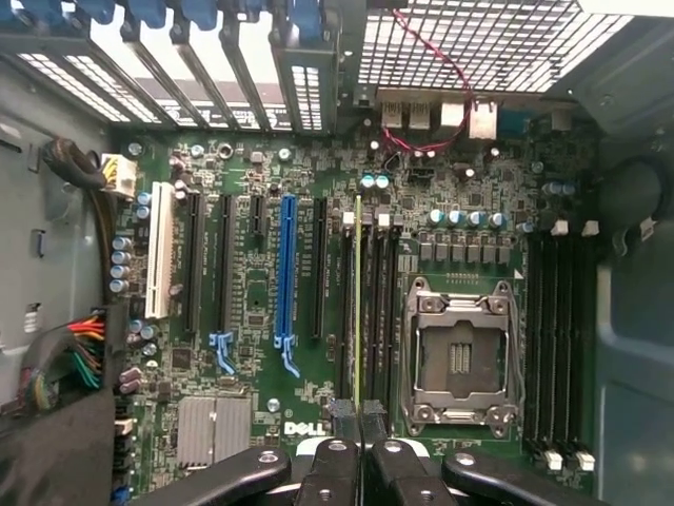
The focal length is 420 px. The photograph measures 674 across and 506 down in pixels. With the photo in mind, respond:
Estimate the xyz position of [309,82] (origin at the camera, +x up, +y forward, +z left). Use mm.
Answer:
(84, 199, 13)

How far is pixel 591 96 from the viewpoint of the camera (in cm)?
22.4

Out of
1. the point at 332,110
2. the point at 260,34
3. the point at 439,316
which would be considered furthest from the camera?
the point at 439,316

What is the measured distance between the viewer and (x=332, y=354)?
27.4cm

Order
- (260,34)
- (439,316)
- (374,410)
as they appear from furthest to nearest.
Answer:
(439,316) > (260,34) > (374,410)

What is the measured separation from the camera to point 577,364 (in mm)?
273

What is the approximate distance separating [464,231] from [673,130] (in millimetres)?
121

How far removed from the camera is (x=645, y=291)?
24.0 centimetres

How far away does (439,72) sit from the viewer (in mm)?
225

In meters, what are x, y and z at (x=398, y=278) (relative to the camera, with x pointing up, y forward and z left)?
(-0.014, 0.276, -0.041)

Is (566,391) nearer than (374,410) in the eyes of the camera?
No

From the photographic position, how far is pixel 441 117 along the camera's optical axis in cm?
25.4

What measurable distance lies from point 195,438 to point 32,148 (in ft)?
0.621

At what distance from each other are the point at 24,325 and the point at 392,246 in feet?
0.687

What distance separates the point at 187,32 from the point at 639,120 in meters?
0.224

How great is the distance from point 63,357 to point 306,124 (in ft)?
0.638

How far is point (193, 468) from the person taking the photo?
0.861ft

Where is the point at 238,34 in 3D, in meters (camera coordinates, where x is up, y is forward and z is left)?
(0.093, 0.170, 0.040)

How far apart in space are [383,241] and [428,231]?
0.032 meters

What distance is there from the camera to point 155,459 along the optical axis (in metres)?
0.269

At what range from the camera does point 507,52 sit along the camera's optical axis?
20.1cm

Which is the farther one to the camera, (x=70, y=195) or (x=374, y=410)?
(x=70, y=195)

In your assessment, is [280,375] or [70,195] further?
[280,375]
